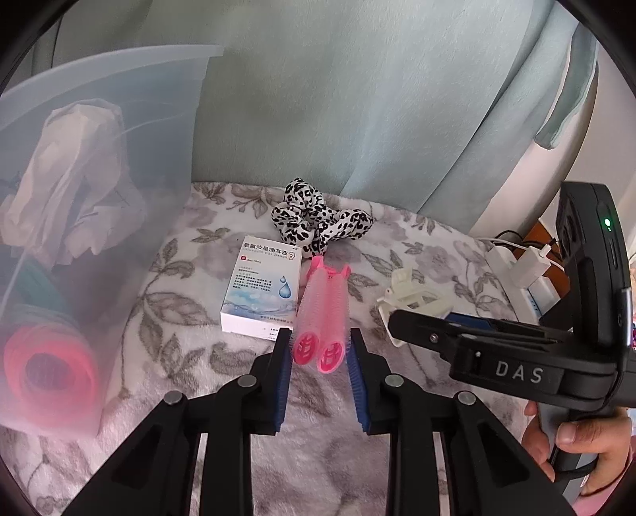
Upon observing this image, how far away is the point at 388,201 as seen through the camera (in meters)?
0.280

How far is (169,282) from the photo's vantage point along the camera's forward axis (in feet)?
0.551

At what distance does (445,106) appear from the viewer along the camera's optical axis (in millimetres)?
168

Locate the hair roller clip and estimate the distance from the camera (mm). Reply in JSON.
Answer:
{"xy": [323, 318], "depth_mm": 122}

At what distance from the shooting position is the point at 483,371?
0.237 ft

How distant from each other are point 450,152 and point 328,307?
0.221 meters

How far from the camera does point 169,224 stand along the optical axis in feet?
0.647

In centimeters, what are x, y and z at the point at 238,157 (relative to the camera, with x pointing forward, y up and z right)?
(23.2, 12.4, -8.3)

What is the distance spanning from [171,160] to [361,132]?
184mm

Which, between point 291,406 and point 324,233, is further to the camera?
point 324,233

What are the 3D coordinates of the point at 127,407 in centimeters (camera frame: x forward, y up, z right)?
(9.9, -8.3, -11.6)

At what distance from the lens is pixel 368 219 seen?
0.679ft

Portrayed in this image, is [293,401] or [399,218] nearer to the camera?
[293,401]

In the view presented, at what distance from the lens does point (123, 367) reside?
0.377ft

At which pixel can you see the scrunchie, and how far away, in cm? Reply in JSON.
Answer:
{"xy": [318, 226], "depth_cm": 20.8}

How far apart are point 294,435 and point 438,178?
288mm

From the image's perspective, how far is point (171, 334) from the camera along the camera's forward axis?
14.2 cm

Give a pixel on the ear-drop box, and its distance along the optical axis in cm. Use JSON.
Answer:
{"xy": [264, 292], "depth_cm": 15.3}

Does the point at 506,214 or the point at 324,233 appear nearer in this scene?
the point at 324,233

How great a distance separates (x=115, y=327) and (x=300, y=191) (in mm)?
189
